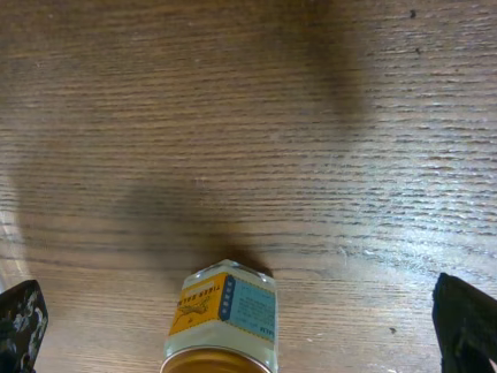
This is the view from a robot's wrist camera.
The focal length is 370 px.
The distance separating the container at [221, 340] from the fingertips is 3.5 centimeters.
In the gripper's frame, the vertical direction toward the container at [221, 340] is down.
